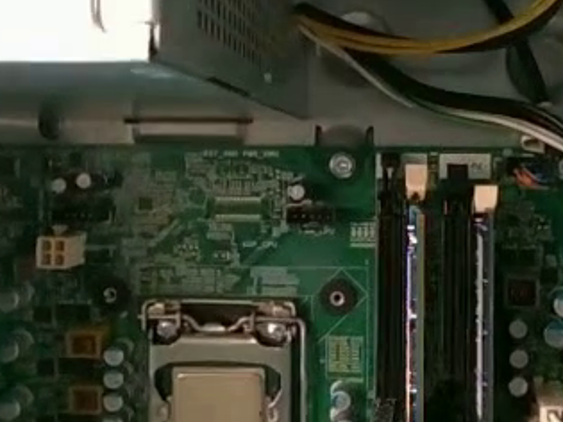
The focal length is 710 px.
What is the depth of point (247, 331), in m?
0.229
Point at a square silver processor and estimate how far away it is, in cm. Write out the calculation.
Location: (217, 401)
Edges: (170, 419), (265, 419)
Span in the image = 265 - 170 = 95 px
Physical span ~ 3.1 cm
Depth = focal length * physical span / span in the image = 710 * 3.1 / 95 = 23.2 cm
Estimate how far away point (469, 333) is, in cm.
21.3
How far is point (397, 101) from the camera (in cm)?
24.0
